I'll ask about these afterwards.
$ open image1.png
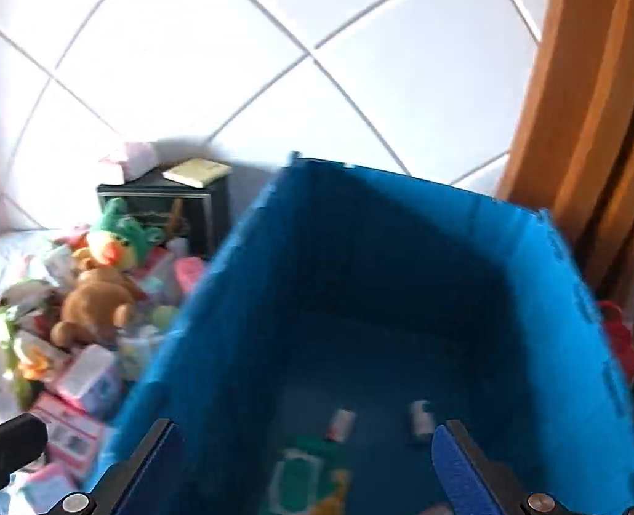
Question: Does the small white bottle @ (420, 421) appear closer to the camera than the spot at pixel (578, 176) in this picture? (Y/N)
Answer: Y

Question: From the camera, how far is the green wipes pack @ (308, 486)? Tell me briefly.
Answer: Its depth is about 0.405m.

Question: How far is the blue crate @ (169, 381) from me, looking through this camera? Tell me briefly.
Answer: Approximately 0.230m.

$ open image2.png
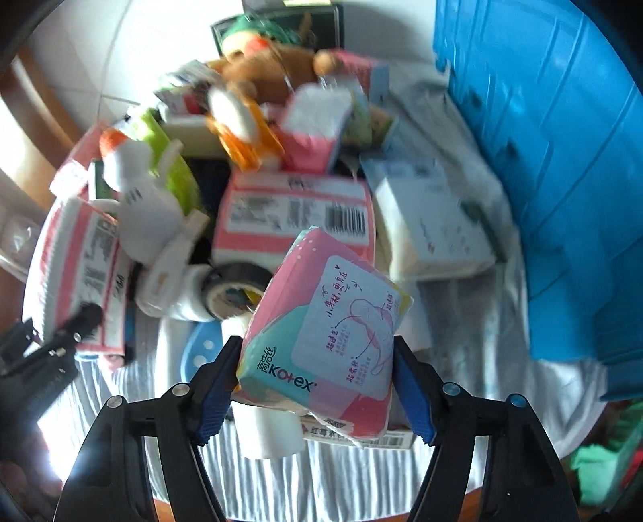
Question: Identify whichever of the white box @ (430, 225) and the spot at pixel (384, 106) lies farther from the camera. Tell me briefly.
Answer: The spot at pixel (384, 106) sits farther back.

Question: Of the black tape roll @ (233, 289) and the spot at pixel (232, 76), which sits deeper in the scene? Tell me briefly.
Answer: The spot at pixel (232, 76) lies farther out.

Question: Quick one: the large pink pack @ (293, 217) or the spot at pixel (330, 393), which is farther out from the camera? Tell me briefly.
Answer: The large pink pack @ (293, 217) is farther.

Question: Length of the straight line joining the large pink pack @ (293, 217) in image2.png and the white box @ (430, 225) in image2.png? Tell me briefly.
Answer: Roughly 0.100m.

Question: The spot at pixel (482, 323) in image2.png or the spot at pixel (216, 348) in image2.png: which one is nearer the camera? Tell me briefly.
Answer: Pretty sure it's the spot at pixel (216, 348) in image2.png.

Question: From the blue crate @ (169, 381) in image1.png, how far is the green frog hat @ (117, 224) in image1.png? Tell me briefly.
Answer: The distance is about 0.485m.

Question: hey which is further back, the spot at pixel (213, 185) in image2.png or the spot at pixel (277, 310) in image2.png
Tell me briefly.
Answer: The farther one is the spot at pixel (213, 185) in image2.png.

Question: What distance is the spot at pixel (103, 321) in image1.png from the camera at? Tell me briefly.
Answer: The spot at pixel (103, 321) in image1.png sits about 0.484m away.

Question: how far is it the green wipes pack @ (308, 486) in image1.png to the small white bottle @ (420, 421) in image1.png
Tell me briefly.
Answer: My estimate is 0.193m.

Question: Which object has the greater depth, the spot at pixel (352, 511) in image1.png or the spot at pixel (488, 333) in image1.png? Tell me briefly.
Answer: The farther one is the spot at pixel (488, 333) in image1.png.

